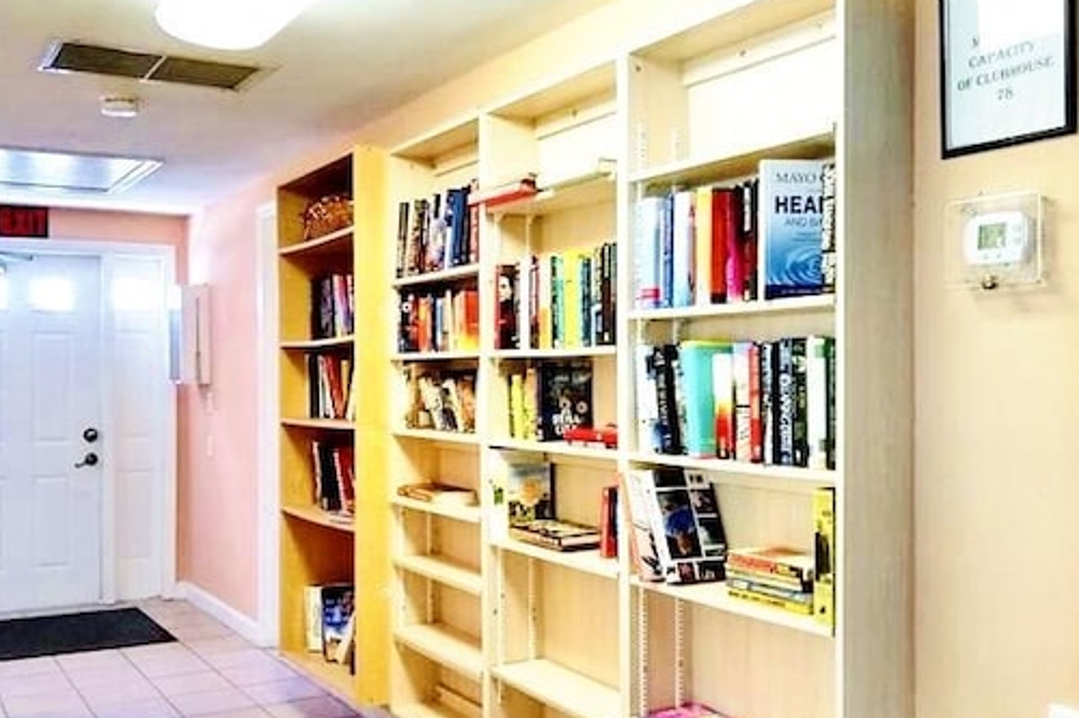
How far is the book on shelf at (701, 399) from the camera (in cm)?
230.3
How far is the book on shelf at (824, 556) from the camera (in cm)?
197.4
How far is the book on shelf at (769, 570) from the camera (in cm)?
217.0
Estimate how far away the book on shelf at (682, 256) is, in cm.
234.4
